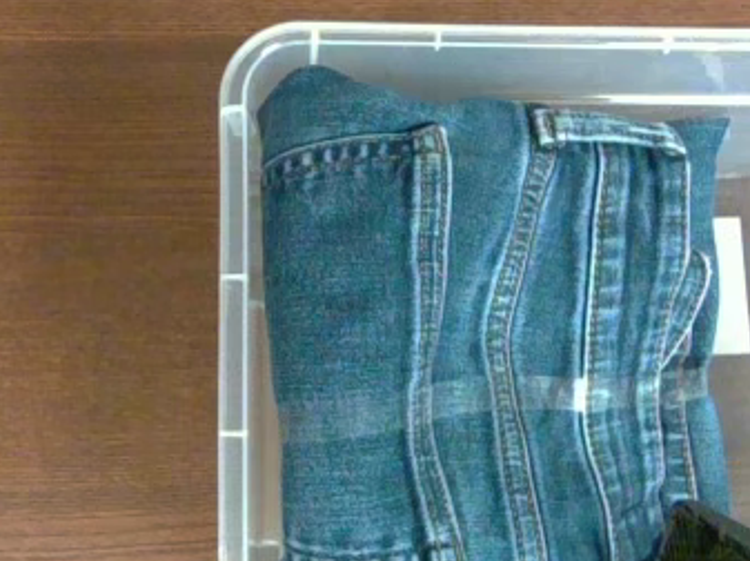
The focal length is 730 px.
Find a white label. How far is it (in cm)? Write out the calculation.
Position in the image: (737, 328)
Edges: (732, 217), (732, 352)
Size in the image = 352 - 217 = 135 px
True size: about 7.3 cm
Depth = focal length * true size / size in the image = 730 * 7.3 / 135 = 39.5 cm
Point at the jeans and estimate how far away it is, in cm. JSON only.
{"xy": [488, 239], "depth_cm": 25.8}
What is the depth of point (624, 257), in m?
0.269
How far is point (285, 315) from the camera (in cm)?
23.1
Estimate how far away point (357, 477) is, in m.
0.224
